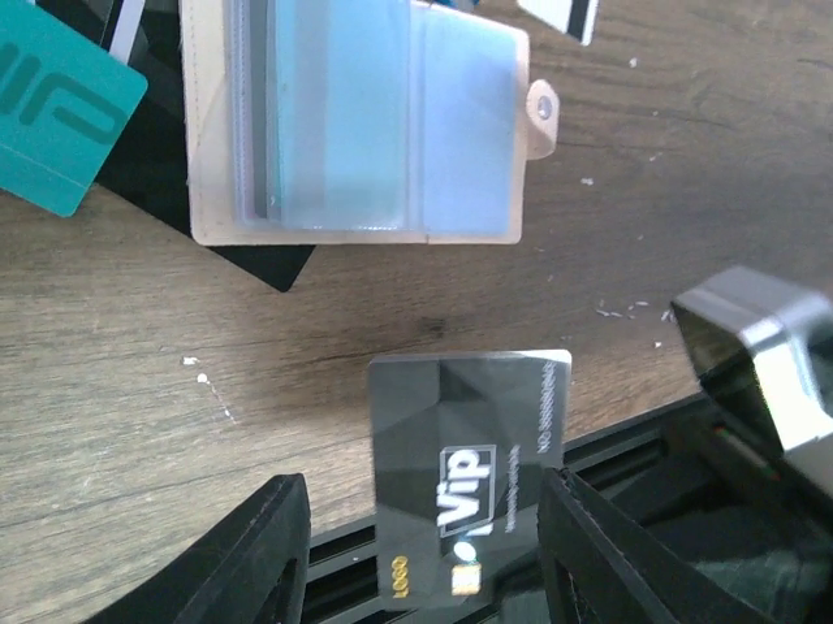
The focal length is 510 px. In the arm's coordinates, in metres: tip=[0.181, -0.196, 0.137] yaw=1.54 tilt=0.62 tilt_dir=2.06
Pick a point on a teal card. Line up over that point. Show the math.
Teal card: pixel (70, 98)
Where the gripper would land: (253, 364)
Offset right in the picture ≈ -0.054 m
Offset up in the picture ≈ 0.095 m
Picture right, in the arm's axes = (cos(yaw), sin(yaw)) = (cos(1.54), sin(1.54)) = (0.031, 1.000)
Picture up, in the arm's axes = (-sin(yaw), cos(yaw)) = (-1.000, 0.031)
Move = offset right × picture right + offset up × picture up = -0.054 × (0.031, 1.000) + 0.095 × (-1.000, 0.031) = (-0.097, -0.051) m
Goal = tip + move = (0.181, -0.196) + (-0.097, -0.051) = (0.084, -0.247) m
Length of the move = √((-0.097)² + (-0.051)²) = 0.110 m
Lined up before moving (within 0.02 m)? 0.110 ≥ 0.02, so no
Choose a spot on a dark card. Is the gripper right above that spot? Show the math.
Dark card: pixel (466, 423)
Where the gripper would land: (253, 364)
Offset right in the picture ≈ 0.032 m
Offset up in the picture ≈ 0.000 m
Picture right, in the arm's axes = (cos(yaw), sin(yaw)) = (cos(1.54), sin(1.54)) = (0.031, 1.000)
Picture up, in the arm's axes = (-sin(yaw), cos(yaw)) = (-1.000, 0.031)
Move = offset right × picture right + offset up × picture up = 0.032 × (0.031, 1.000) + 0.000 × (-1.000, 0.031) = (0.001, 0.032) m
Goal = tip + move = (0.181, -0.196) + (0.001, 0.032) = (0.182, -0.164) m
Length of the move = √(0.001² + 0.032²) = 0.032 m
Lined up (within 0.02 m)? 0.032 ≥ 0.02, so no
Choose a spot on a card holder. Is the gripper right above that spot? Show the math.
Card holder: pixel (366, 120)
Where the gripper would land: (253, 364)
Offset right in the picture ≈ 0.045 m
Offset up in the picture ≈ 0.097 m
Picture right, in the arm's axes = (cos(yaw), sin(yaw)) = (cos(1.54), sin(1.54)) = (0.031, 1.000)
Picture up, in the arm's axes = (-sin(yaw), cos(yaw)) = (-1.000, 0.031)
Move = offset right × picture right + offset up × picture up = 0.045 × (0.031, 1.000) + 0.097 × (-1.000, 0.031) = (-0.096, 0.048) m
Goal = tip + move = (0.181, -0.196) + (-0.096, 0.048) = (0.085, -0.148) m
Length of the move = √((-0.096)² + 0.048²) = 0.107 m
Lined up (within 0.02 m)? 0.107 ≥ 0.02, so no
